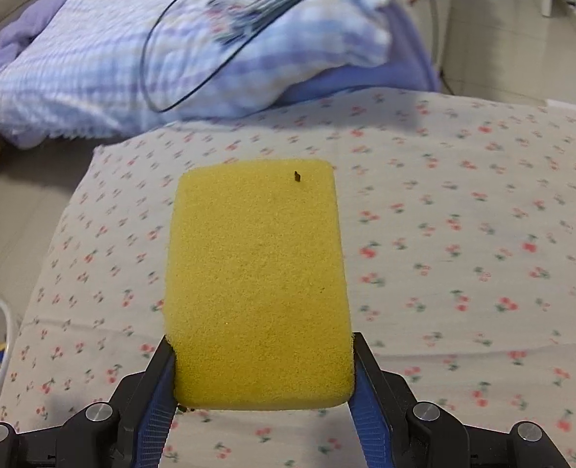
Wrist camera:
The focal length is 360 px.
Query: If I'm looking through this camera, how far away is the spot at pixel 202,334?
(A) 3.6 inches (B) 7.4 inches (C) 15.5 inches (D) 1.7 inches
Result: A
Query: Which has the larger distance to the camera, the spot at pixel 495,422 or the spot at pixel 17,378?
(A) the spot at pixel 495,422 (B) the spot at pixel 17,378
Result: B
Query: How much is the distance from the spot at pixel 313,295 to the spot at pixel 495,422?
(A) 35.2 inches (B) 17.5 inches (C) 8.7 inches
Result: C
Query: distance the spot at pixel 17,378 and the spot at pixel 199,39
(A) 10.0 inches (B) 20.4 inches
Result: B
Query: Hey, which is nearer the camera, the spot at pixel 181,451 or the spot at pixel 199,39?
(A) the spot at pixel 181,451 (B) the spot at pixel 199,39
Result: A
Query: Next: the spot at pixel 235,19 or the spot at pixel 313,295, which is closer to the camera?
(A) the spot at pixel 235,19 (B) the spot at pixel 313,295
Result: B
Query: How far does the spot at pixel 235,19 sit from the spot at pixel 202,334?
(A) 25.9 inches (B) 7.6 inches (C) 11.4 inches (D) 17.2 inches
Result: D
